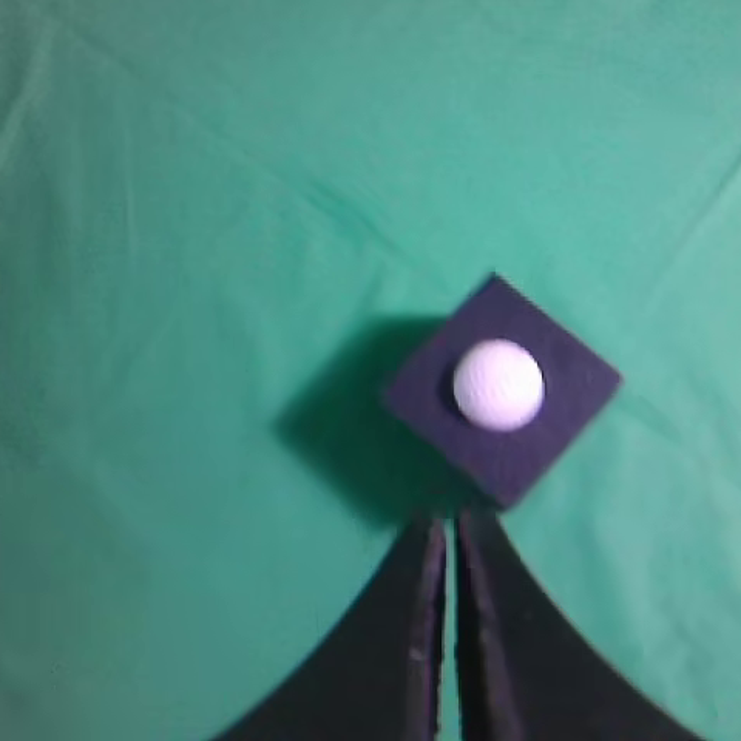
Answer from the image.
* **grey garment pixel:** Not in this picture.
* **the ball seen at (496, 385) real width:** 4cm.
